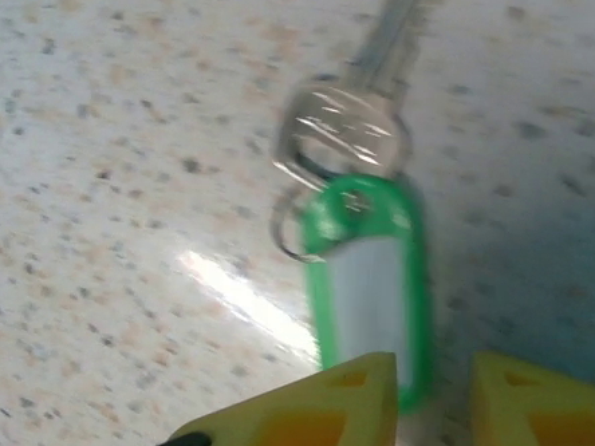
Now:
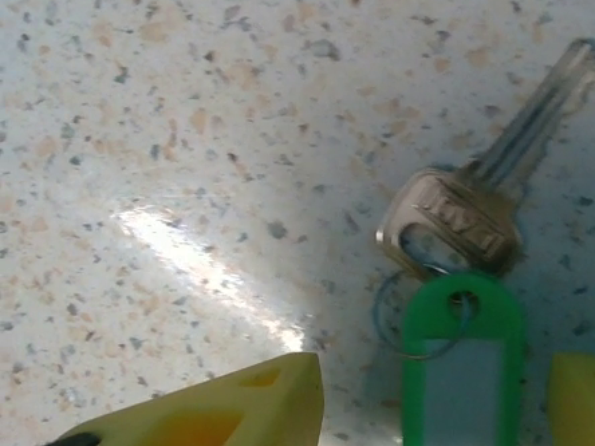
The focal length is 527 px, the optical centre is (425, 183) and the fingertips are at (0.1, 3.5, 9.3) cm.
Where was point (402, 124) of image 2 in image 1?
[286, 46]
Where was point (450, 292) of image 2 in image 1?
[344, 193]
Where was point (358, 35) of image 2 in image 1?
out of view
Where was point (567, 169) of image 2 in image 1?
[440, 62]
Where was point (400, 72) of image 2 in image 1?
out of view
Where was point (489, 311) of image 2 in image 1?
[383, 208]
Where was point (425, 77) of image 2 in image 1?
out of view
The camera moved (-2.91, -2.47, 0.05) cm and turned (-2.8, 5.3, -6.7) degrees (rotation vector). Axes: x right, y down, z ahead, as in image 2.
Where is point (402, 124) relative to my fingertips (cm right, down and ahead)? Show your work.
Match in image 1: (286, 46)
Lens distortion: small
Corrected for the turn = (286, 46) rotated by (2.8, -5.3, 6.7) degrees = (249, -5)
Parallax in x = 249 - 402 = -153 px
Pixels from centre = 249 - 425 = -176 px
Depth = (focal length * move right - pixels from centre * move ahead) / parallax = (527 * (-2.91) - (-176) * 0.05) / (-153) = (-1533.57 - (-8.8)) / (-153) = -1524.77 / (-153) = 10.0 cm
Right of the camera = (x - centre x) * depth / focal length = (402 - 425) * 10.0 / 527 = -0.4 cm
Down from the camera = (y - centre y) * depth / focal length = (124 - 183) * 10.0 / 527 = -1.1 cm
From the fingertips = (right, down, depth) - fingertips = (-0.4, -1.1, 10.0) - (0.1, 3.5, 9.3) = (-0.5, -4.6, 0.7) cm
If I closed now, would that point be between the fingertips? no
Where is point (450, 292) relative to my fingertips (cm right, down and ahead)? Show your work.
Match in image 1: (344, 193)
Lens distortion: small
Corrected for the turn = (344, 193) rotated by (2.8, -5.3, 6.7) degrees = (294, 155)
Parallax in x = 294 - 450 = -156 px
Pixels from centre = 294 - 425 = -131 px
Depth = (focal length * move right - pixels from centre * move ahead) / parallax = (527 * (-2.91) - (-131) * 0.05) / (-156) = (-1533.57 - (-6.55)) / (-156) = -1527.02 / (-156) = 9.8 cm
Right of the camera = (x - centre x) * depth / focal length = (450 - 425) * 9.8 / 527 = 0.5 cm
Down from the camera = (y - centre y) * depth / focal length = (292 - 183) * 9.8 / 527 = 2.0 cm
From the fingertips = (right, down, depth) - fingertips = (0.5, 2.0, 9.8) - (0.1, 3.5, 9.3) = (0.4, -1.5, 0.5) cm
If I closed now, would that point be between the fingertips? maybe
